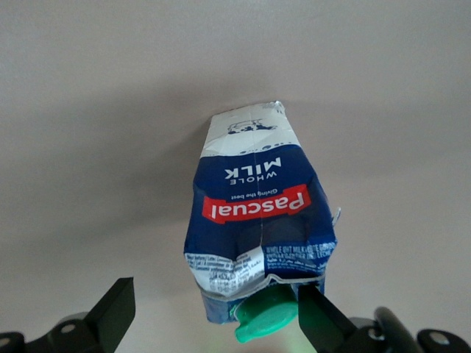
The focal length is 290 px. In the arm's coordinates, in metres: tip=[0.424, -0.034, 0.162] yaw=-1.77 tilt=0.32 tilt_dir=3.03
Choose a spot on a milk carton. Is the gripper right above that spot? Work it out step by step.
Milk carton: at (257, 236)
Where the gripper would land: (218, 281)
Gap right in the picture ≈ 0.018 m
Gap up in the picture ≈ 0.053 m
Picture right, in the arm's axes = (cos(yaw), sin(yaw)) = (cos(-1.77), sin(-1.77)) = (-0.198, -0.980)
Picture up, in the arm's axes = (-sin(yaw), cos(yaw)) = (0.980, -0.198)
Move = gap right · picture right + gap up · picture up = 0.018 · (-0.198, -0.980) + 0.053 · (0.980, -0.198) = (0.048, -0.028) m
Goal = tip + move = (0.424, -0.034) + (0.048, -0.028) = (0.472, -0.062) m
Length of the move = √(0.048² + (-0.028)²) = 0.056 m
Lined up (within 0.02 m)? 0.056 ≥ 0.02, so no
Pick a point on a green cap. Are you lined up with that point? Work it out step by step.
Green cap: at (263, 315)
Where the gripper would land: (218, 281)
Gap right in the picture ≈ 0.020 m
Gap up in the picture ≈ 0.017 m (measured in the arm's xy plane; from this camera angle, the point appears below the landing spot)
Picture right, in the arm's axes = (cos(yaw), sin(yaw)) = (cos(-1.77), sin(-1.77)) = (-0.198, -0.980)
Picture up, in the arm's axes = (-sin(yaw), cos(yaw)) = (0.980, -0.198)
Move = gap right · picture right + gap up · picture up = 0.020 · (-0.198, -0.980) + 0.017 · (0.980, -0.198) = (0.013, -0.023) m
Goal = tip + move = (0.424, -0.034) + (0.013, -0.023) = (0.437, -0.057) m
Length of the move = √(0.013² + (-0.023)²) = 0.026 m
Lined up (within 0.02 m)? 0.026 ≥ 0.02, so no
